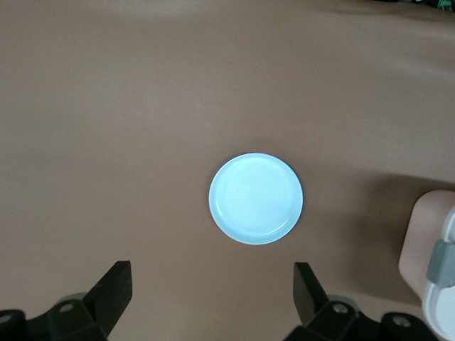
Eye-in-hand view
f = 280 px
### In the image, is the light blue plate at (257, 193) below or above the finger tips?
The light blue plate at (257, 193) appears above the finger tips in the image.

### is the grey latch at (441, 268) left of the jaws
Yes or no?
no

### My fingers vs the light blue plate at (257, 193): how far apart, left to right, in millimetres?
The lateral shift required before the jaws line up with the light blue plate at (257, 193) is 65 millimetres right.

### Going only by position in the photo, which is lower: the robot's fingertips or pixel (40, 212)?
In the photo, the robot's fingertips appear lower than pixel (40, 212).

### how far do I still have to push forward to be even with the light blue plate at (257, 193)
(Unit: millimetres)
The forward distance from the fingertips along the gripper's axis to the light blue plate at (257, 193) is 395 millimetres.

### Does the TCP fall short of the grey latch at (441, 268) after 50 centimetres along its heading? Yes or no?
no

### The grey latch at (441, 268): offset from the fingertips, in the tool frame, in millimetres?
In the end effector's frame, the offset from the fingertips to the grey latch at (441, 268) is 316 millimetres right, 94 millimetres down and 223 millimetres forward.

